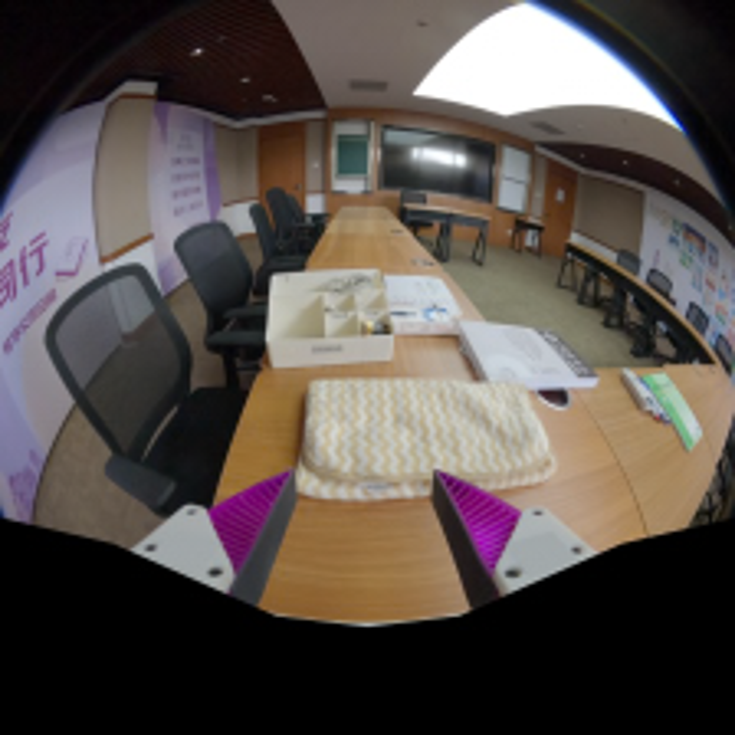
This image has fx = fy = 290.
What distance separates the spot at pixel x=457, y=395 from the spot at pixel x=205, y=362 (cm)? 188.7 cm
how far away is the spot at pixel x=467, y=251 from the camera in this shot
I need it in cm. 443.0 cm
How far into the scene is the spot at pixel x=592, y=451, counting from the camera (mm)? 333 mm
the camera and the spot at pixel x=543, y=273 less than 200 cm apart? no
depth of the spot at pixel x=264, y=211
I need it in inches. 65.0 in
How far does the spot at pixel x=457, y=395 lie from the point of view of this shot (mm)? 393 mm
